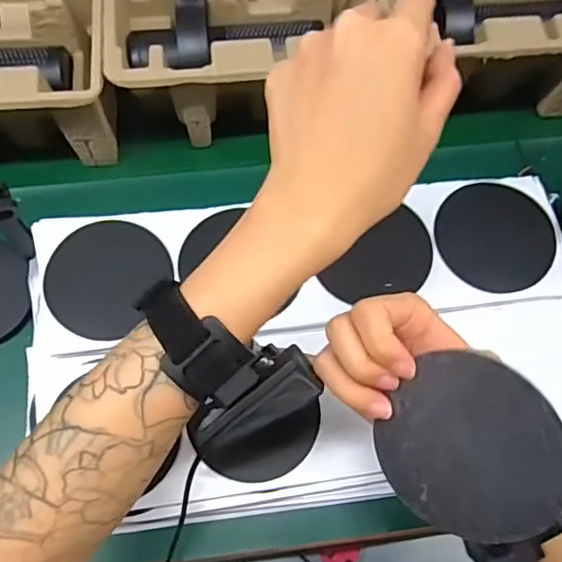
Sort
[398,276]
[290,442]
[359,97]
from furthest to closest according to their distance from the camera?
[398,276]
[290,442]
[359,97]

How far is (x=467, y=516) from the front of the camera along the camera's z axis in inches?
10.31

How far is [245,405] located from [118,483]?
0.073 m

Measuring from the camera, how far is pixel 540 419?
23.0 cm

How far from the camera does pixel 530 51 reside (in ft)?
1.592

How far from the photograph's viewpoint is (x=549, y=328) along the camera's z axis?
425 mm

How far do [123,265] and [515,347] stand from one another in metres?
0.310

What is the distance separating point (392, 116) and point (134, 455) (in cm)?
19.5

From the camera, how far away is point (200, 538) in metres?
0.711

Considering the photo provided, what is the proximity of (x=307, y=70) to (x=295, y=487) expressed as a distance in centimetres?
30.0

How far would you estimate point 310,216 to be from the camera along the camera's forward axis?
25.2 cm

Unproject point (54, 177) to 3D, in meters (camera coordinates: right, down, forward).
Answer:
(-0.216, -0.093, 0.545)

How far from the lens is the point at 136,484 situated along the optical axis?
0.267 m

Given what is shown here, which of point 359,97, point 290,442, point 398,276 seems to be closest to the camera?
point 359,97

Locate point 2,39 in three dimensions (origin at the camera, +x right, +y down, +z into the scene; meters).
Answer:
(-0.247, -0.208, 0.519)

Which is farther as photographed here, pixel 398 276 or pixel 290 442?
pixel 398 276

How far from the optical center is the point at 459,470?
25.9cm

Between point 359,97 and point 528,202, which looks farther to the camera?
point 528,202

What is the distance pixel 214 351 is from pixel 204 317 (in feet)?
0.054

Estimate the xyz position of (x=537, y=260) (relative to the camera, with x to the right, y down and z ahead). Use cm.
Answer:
(20.0, -1.1, 43.9)

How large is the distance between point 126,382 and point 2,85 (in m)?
0.314

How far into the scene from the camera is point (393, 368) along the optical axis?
267mm

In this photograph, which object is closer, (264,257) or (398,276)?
(264,257)
